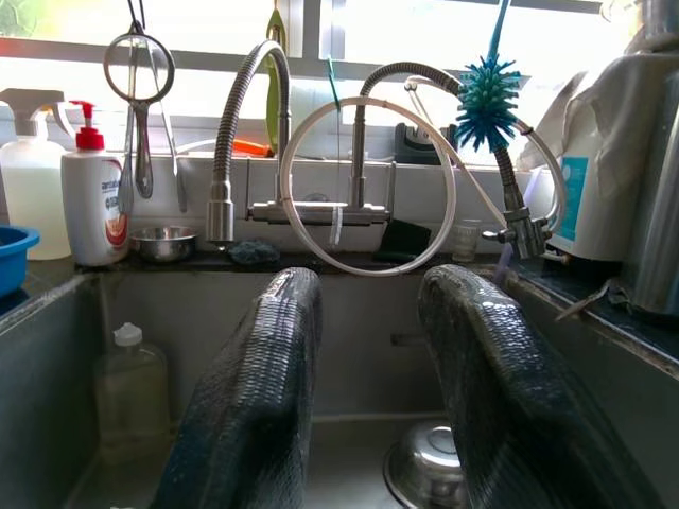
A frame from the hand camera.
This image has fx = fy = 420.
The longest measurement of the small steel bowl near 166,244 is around 8.0 cm.
